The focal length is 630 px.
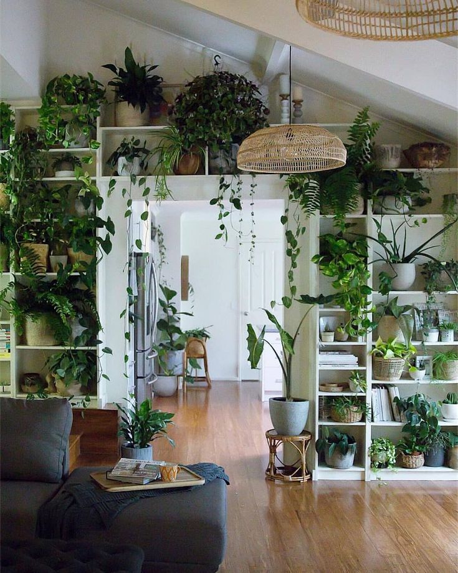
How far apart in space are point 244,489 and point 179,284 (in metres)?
4.72

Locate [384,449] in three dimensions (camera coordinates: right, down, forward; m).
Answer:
(1.15, 1.20, 4.66)

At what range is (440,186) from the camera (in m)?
4.89

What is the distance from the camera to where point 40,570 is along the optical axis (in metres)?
2.04

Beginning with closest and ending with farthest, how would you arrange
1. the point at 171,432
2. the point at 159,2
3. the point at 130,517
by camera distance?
1. the point at 130,517
2. the point at 159,2
3. the point at 171,432

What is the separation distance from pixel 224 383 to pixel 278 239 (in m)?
2.23

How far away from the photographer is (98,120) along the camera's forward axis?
4824mm

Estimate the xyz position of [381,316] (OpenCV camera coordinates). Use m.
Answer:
(1.15, 0.22, 4.77)

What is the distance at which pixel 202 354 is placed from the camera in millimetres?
8680

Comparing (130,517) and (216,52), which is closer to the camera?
(130,517)

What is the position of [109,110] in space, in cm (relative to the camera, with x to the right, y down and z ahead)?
(-95, -139, 498)

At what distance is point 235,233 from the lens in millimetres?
9164

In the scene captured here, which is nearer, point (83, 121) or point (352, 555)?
point (352, 555)

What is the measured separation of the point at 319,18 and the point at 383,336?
314cm

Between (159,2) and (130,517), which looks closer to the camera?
(130,517)

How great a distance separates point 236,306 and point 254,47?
16.6ft

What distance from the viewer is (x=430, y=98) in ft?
12.8

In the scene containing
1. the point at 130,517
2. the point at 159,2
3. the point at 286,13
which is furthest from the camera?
the point at 159,2

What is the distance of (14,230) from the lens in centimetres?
473

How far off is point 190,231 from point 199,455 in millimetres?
4603

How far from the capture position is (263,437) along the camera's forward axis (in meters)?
5.89

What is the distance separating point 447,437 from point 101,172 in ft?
10.9

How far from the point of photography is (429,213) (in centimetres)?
491
